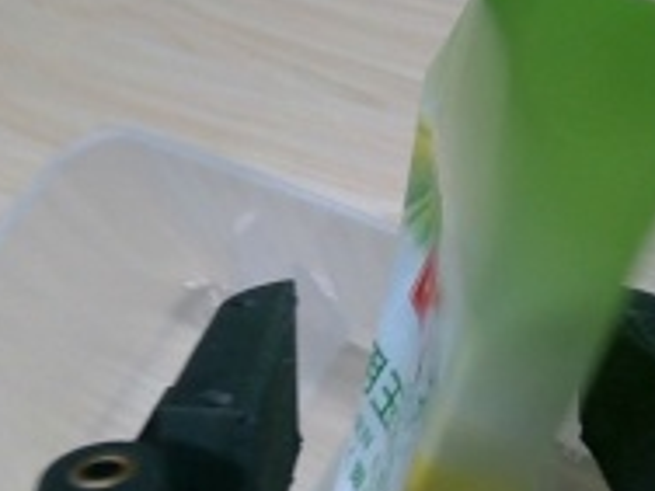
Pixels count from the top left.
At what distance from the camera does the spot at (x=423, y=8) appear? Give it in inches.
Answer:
about 15.8 in
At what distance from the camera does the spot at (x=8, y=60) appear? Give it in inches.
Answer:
about 18.8 in
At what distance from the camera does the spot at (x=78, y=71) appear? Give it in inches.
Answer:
about 17.8 in
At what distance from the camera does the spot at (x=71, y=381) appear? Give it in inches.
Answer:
about 12.3 in
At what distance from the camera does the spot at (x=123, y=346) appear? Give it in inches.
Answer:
about 13.1 in
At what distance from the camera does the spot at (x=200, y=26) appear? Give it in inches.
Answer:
about 17.5 in
